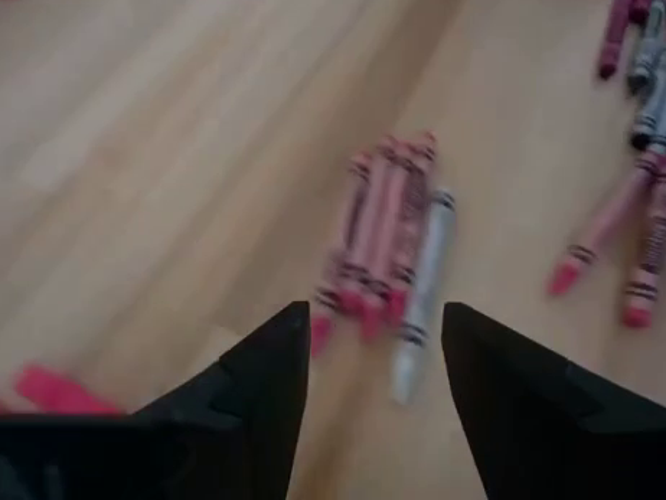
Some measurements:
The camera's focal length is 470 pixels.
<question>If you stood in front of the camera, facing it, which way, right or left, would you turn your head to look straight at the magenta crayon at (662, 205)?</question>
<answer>Left.</answer>
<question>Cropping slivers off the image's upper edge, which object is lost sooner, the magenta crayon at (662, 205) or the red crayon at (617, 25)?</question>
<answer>The red crayon.</answer>
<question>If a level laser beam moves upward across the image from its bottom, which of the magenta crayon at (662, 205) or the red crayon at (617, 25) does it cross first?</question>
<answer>The magenta crayon.</answer>
